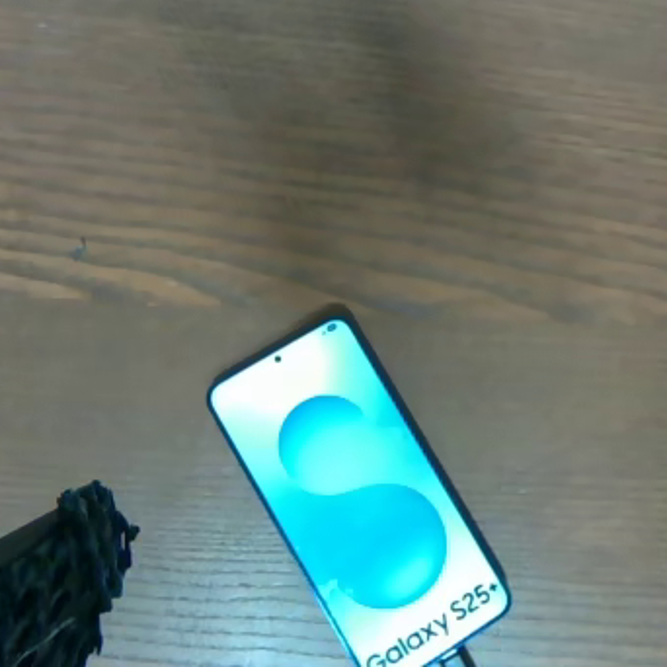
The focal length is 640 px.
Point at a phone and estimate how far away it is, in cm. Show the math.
Pixel: (379, 531)
Endpoints: (286, 541), (433, 455)
Size in pixels = sqrt((433 - 286)**2 + (541 - 455)**2) = 170 px
Actual size ~ 7.5 cm
Distance = focal length * actual size / size in pixels = 640 * 7.5 / 170 = 28.2 cm
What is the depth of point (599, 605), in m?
0.298
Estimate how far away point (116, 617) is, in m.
0.274
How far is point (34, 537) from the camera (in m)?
0.081
